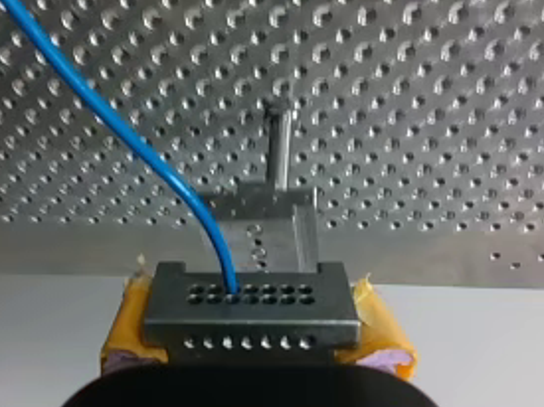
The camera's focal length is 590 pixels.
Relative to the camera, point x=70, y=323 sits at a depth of 90.4 centimetres.
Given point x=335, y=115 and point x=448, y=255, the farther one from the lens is point x=448, y=255.
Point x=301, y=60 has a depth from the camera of 29.7 centimetres.
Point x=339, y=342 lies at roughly 11.4 centimetres from the camera.
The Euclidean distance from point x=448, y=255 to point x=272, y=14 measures 21.3 centimetres.
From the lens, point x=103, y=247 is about 42.3 centimetres away.
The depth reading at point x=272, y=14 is 28.0 centimetres.
